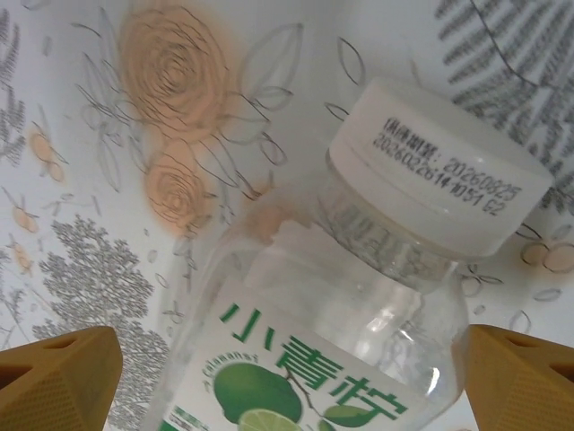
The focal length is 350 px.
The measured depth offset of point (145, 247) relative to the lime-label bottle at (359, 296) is seven centimetres.
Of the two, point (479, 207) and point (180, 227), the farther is point (180, 227).
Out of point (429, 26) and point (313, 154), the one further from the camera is point (313, 154).
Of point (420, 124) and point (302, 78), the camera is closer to point (420, 124).
